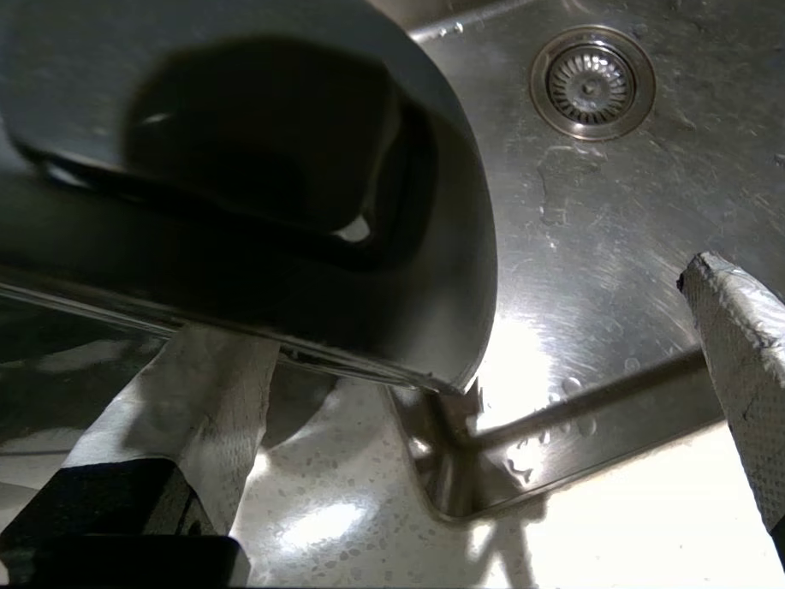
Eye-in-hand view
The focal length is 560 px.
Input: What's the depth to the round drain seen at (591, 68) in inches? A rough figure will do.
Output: That's 21 inches.
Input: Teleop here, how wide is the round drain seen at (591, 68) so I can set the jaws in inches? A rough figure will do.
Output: About 5 inches.
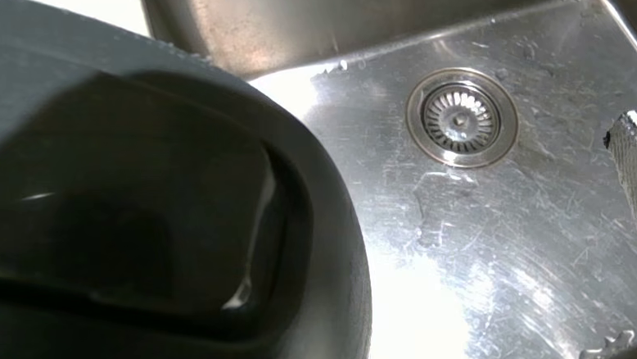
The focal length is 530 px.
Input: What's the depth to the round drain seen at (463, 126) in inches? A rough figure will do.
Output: That's 22 inches.
